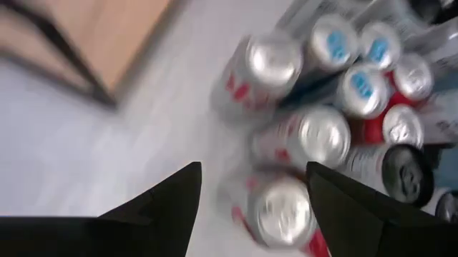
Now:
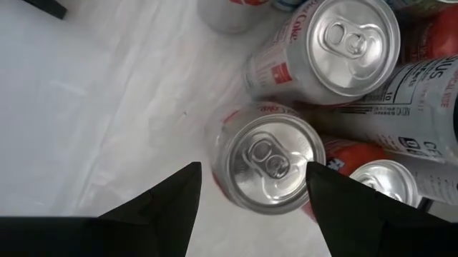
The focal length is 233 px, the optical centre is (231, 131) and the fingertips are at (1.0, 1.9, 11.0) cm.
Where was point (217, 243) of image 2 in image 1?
out of view
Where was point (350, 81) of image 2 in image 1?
[325, 157]
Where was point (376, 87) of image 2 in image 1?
[340, 161]
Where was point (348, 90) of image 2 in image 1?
[325, 162]
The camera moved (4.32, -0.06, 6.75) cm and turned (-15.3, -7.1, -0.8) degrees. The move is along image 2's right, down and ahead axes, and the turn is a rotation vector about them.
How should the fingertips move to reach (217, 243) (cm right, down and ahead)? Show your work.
In image 1: out of view, so can't triangulate
Depth by eye ≈ 23.8 cm
Right of the camera ≈ -1.4 cm
Down from the camera ≈ 11.6 cm
Offset = (right, down, depth) - fingertips = (-1.4, 11.6, 23.8) - (1.0, 1.9, 11.0) = (-2.4, 9.7, 12.8) cm
Would the fingertips close on that exact spot? no
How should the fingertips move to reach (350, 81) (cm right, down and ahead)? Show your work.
In image 1: (325, 157)
Lens distortion: small, but there's too little parallax to triangulate reliably
Depth by eye ≈ 11.8 cm
Right of the camera = (x - centre x) · depth / focal length = (350 - 231) · 11.8 / 233 = 6.0 cm
Down from the camera = (y - centre y) · depth / focal length = (81 - 131) · 11.8 / 233 = -2.5 cm
Offset = (right, down, depth) - fingertips = (6.0, -2.5, 11.8) - (1.0, 1.9, 11.0) = (5.0, -4.4, 0.8) cm
Would the fingertips close on that exact spot? no
